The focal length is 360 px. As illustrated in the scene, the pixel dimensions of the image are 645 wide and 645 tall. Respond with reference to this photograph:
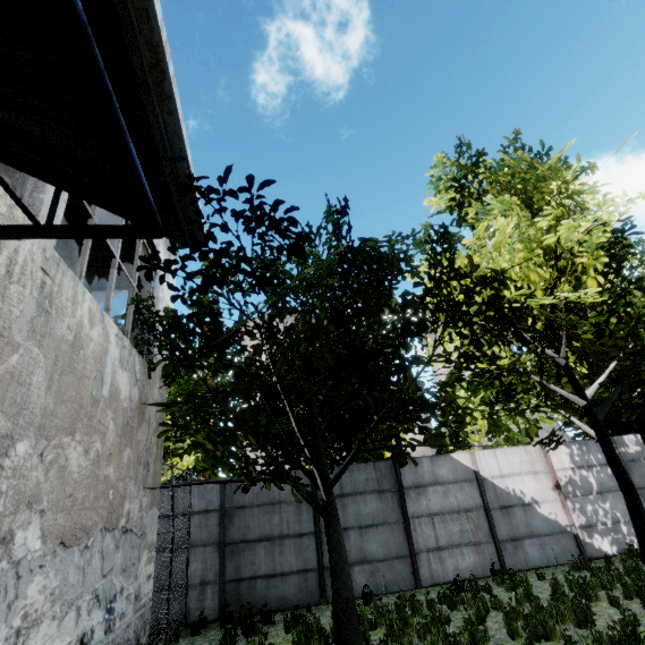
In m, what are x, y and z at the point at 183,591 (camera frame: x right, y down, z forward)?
(-3.96, 7.63, 10.12)

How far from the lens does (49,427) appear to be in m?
3.64

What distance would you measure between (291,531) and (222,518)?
2.16 m

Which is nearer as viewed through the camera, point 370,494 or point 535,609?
point 535,609

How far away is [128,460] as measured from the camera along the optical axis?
5720 millimetres

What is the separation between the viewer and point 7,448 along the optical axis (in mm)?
3024

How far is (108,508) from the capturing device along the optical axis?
16.1 ft

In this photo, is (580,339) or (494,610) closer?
(580,339)

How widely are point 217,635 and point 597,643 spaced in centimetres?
809

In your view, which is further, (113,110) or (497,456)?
(497,456)

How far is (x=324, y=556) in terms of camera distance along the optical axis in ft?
35.9

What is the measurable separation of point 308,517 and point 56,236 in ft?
36.8

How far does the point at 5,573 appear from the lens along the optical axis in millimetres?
2920

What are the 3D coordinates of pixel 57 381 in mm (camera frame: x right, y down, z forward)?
(-2832, 632, 3821)

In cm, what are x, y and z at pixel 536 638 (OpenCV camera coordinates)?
(382, 565, 644)

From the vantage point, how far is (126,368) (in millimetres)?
5815

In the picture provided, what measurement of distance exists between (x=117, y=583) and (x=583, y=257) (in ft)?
28.1

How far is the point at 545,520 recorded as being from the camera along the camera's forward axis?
40.5ft

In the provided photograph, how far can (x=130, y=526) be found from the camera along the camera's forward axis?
5.68 m

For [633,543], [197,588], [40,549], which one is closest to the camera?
[40,549]

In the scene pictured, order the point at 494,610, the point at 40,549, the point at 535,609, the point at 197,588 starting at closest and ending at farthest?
the point at 40,549 → the point at 535,609 → the point at 494,610 → the point at 197,588

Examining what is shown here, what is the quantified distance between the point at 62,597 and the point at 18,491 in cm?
152

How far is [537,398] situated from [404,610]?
523 centimetres
